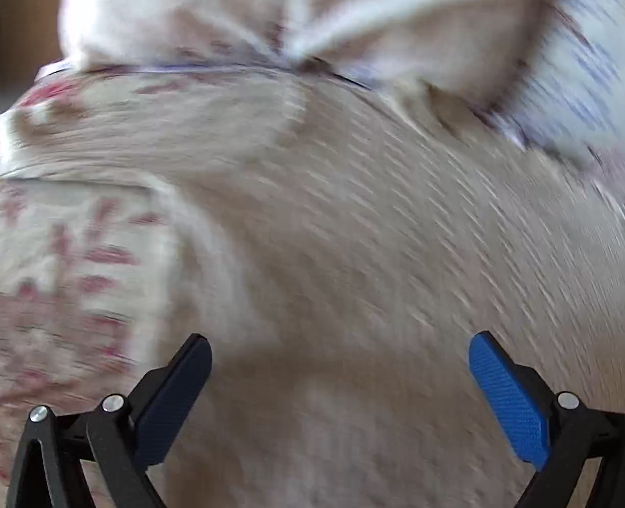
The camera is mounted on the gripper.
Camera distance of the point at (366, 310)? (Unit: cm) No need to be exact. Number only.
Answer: 16
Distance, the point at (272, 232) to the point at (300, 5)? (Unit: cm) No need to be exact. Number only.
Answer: 25
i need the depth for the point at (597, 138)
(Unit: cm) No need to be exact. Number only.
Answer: 25
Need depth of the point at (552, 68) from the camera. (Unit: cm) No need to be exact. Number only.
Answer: 24
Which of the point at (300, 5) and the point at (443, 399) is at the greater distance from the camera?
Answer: point at (300, 5)
